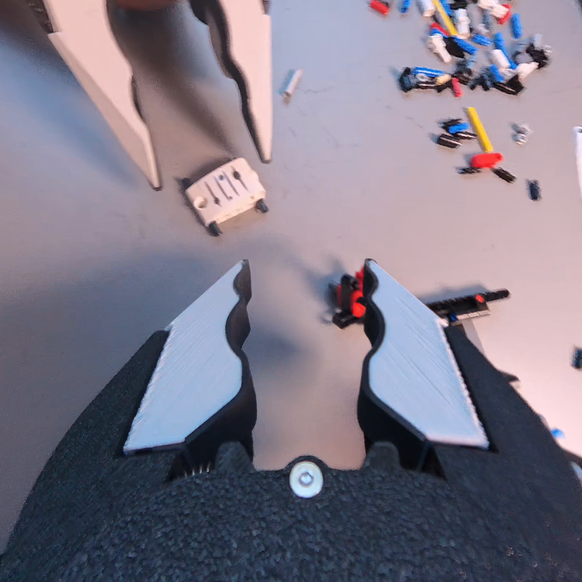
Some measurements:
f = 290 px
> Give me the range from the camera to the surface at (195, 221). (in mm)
~180 millimeters
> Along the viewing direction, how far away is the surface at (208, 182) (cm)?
~17.3 centimeters
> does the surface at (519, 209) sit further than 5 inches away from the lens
yes
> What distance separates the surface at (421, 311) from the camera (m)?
~0.097 meters
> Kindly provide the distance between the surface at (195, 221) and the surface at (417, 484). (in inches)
~6.7 inches
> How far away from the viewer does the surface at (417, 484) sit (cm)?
~5.0 centimeters
